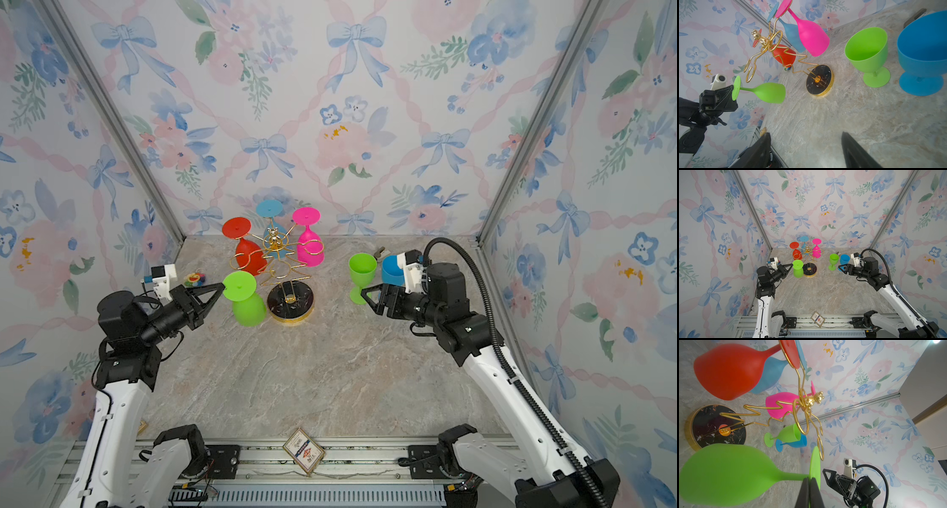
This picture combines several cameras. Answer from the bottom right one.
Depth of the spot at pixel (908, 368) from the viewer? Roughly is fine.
70 centimetres

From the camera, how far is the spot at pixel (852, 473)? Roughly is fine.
44 centimetres

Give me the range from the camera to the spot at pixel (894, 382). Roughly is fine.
80 centimetres

